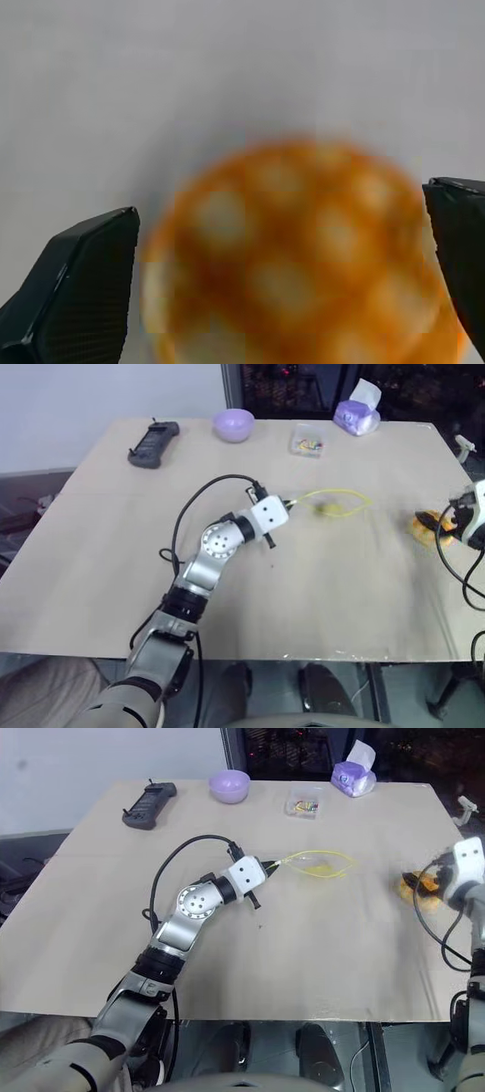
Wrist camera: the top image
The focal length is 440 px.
Which is farther from the spot the photo was taken from, the point at (31, 180) or the point at (89, 236)? Use a full sentence. Answer: Of the two, the point at (31, 180) and the point at (89, 236), the farther is the point at (31, 180).
Which is the more distant of the point at (310, 124) and the point at (189, 267)? Use a full sentence. Answer: When the point at (310, 124) and the point at (189, 267) are compared by camera distance, the farther is the point at (310, 124).
Figure out whether the point at (172, 339) or the point at (333, 98) is nearer the camera. Use a full sentence. Answer: The nearer to the camera, of the point at (333, 98) and the point at (172, 339), is the point at (172, 339).
How far away from the viewer does the point at (256, 201) sit? Use a full sentence. Answer: From the lens, the point at (256, 201) is about 108 millimeters away.
